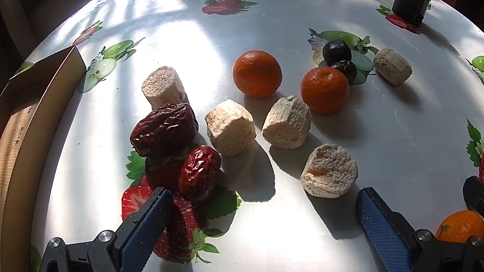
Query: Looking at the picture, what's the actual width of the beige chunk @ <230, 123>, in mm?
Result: 25
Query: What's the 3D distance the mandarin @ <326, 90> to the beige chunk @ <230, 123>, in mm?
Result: 62
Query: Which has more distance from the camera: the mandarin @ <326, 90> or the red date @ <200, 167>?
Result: mandarin
